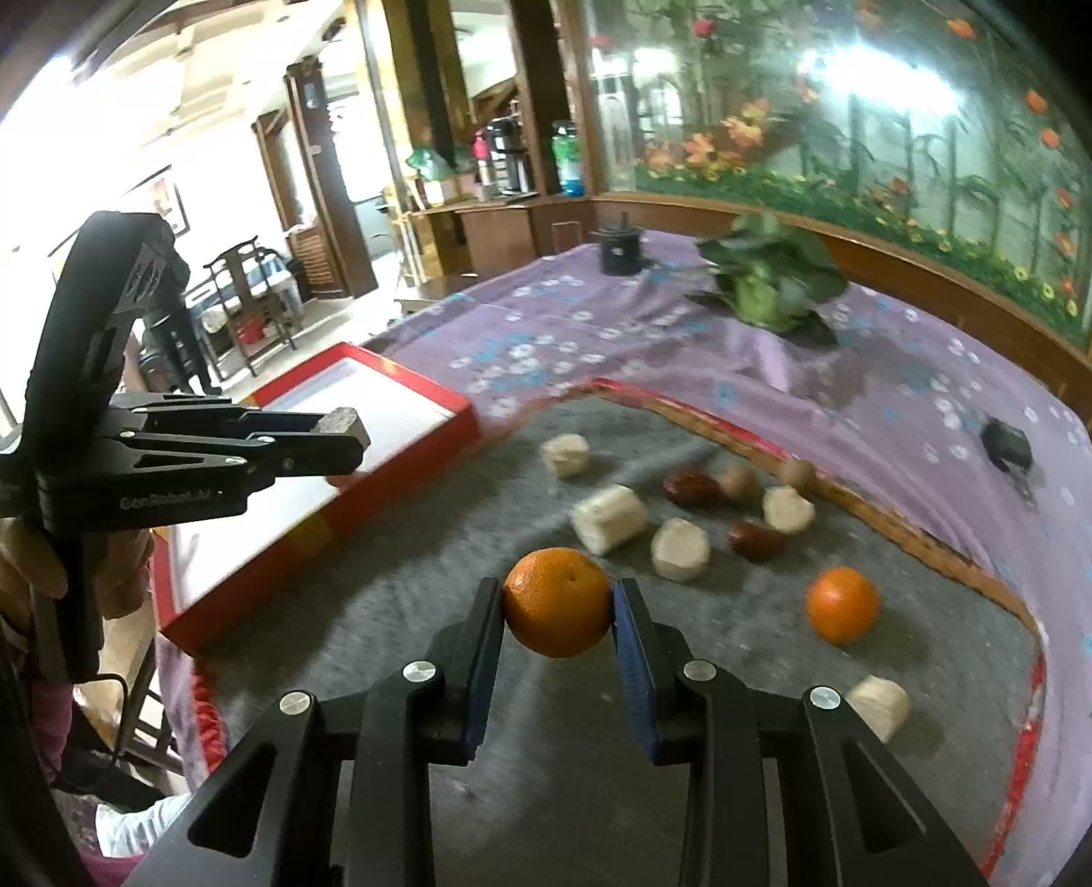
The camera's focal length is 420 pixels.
Does the beige chunk at (612, 516) stretch wider than 4.7 centimeters?
No.
Can you tell how far the beige chunk at (612, 516) is from the camera? [cm] Number only.
19.8
